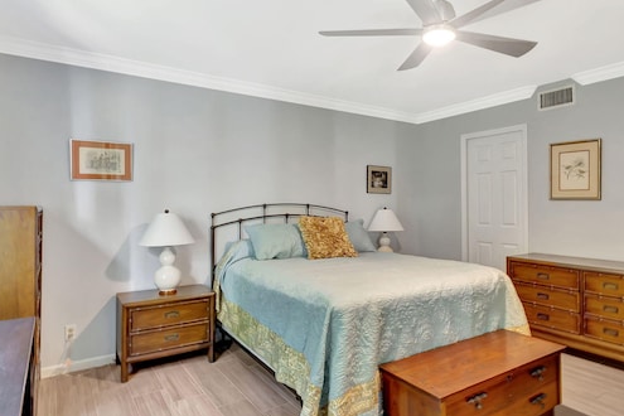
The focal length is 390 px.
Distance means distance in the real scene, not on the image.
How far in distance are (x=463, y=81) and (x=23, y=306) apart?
386cm

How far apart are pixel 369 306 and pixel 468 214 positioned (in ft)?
9.84

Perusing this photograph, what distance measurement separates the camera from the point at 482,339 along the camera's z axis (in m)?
2.42

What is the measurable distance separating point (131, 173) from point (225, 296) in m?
1.30

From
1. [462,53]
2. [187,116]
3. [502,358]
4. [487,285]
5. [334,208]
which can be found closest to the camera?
[502,358]

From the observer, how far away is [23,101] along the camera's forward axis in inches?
120

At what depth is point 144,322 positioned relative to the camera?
308cm

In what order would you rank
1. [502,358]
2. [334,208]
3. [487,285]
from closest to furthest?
[502,358], [487,285], [334,208]

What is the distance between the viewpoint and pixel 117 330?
10.9 feet

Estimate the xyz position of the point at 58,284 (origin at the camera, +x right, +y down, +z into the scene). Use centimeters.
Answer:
(-194, 58, 319)

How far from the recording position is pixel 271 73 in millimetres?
3585

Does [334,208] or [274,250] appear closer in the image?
[274,250]

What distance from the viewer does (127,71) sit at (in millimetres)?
3382

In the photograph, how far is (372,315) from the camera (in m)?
2.06

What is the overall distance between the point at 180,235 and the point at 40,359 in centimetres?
134

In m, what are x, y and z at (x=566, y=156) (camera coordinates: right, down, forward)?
(2.48, -0.50, 3.59)

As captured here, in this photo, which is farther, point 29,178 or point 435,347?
point 29,178

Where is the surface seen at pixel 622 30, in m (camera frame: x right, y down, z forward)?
(2.16, -1.23, 2.51)

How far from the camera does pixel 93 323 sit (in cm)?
332

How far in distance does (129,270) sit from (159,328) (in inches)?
24.3

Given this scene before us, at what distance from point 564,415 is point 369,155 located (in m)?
3.26

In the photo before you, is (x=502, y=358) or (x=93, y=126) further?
(x=93, y=126)

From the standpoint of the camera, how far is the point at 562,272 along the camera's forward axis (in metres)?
3.22
